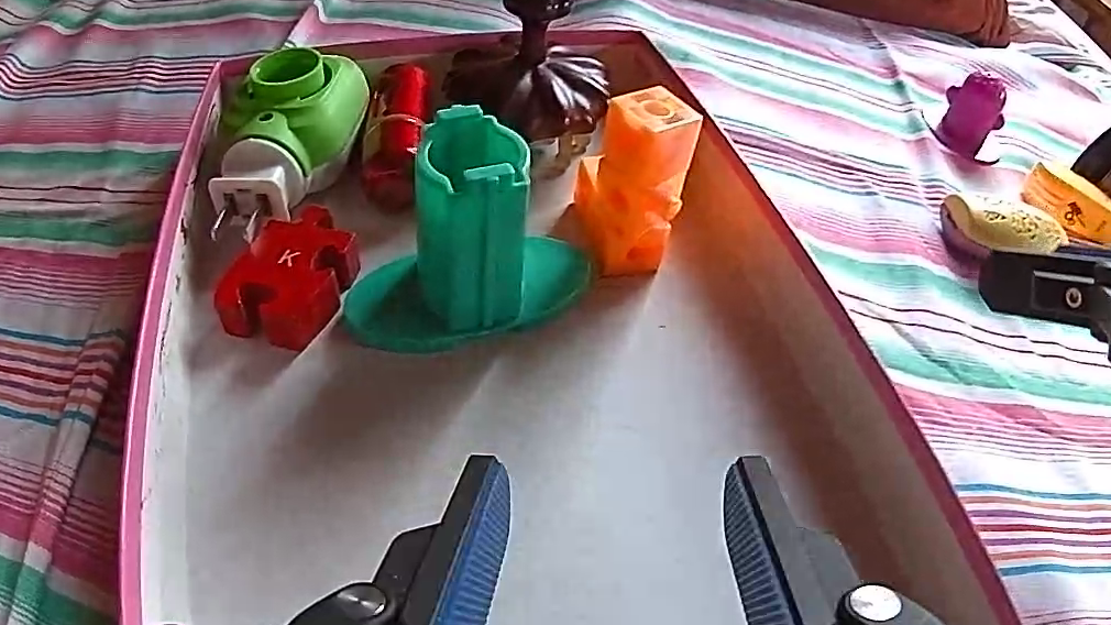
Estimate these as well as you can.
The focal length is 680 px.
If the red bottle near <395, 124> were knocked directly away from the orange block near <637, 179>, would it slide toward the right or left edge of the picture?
left

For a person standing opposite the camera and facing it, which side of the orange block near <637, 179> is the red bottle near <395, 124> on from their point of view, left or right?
right

